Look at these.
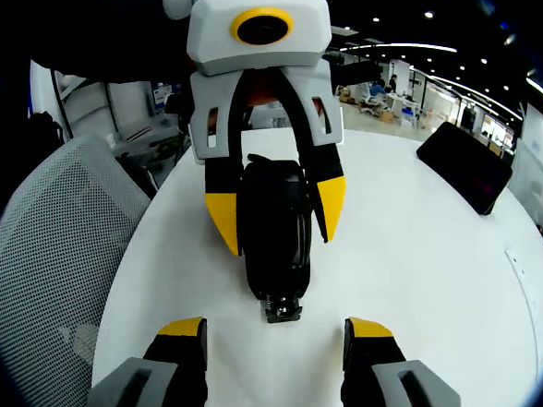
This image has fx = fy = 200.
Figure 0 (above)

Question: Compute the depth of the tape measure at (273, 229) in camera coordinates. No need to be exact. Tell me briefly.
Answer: 115 mm, roughly.

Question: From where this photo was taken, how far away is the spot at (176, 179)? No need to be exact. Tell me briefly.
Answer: About 310 mm from the camera.

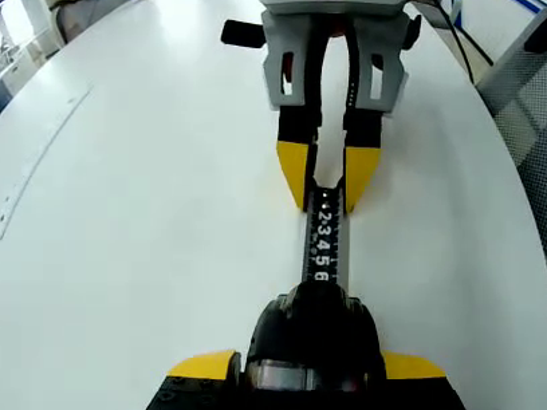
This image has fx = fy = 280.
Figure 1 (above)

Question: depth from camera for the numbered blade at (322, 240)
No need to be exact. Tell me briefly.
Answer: Estimated at 178 mm.

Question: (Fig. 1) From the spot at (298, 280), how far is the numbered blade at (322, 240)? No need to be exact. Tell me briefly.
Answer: The distance is about 30 mm.

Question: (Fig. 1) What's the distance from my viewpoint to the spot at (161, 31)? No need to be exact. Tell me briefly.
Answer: The camera is 496 mm from the spot at (161, 31).

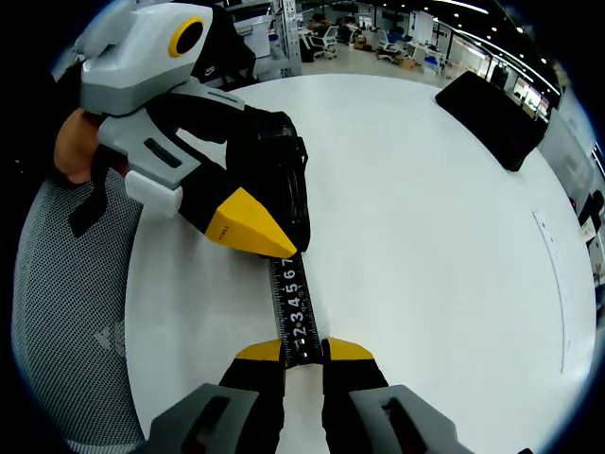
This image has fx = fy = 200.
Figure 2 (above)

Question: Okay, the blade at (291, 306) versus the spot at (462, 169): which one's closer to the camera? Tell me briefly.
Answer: That would be the blade at (291, 306).

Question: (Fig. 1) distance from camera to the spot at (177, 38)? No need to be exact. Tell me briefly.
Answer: 445 mm from the camera.

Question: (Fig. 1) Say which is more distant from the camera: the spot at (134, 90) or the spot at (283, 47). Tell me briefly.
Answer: The spot at (134, 90), by depth.

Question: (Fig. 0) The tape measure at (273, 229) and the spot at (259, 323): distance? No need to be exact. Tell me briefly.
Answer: Roughly 77 mm.

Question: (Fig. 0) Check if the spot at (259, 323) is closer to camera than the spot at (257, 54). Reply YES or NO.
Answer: NO

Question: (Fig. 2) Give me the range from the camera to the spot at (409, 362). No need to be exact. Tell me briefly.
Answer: Estimated at 114 mm.

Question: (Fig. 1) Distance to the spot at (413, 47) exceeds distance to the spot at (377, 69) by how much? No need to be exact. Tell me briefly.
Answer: Just about 176 mm.

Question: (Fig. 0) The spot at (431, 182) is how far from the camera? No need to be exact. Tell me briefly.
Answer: Depth: 275 mm.

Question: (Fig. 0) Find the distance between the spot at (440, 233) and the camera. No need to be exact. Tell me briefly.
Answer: About 179 mm from the camera.

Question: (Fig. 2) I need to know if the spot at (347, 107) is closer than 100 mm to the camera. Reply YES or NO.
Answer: NO

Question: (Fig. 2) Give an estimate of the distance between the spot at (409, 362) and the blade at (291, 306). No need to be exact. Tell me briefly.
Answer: Around 99 mm.

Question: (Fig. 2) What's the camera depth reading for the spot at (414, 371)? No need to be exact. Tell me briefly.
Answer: Depth: 110 mm.

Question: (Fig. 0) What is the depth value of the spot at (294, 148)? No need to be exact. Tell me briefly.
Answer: Looks like 404 mm.

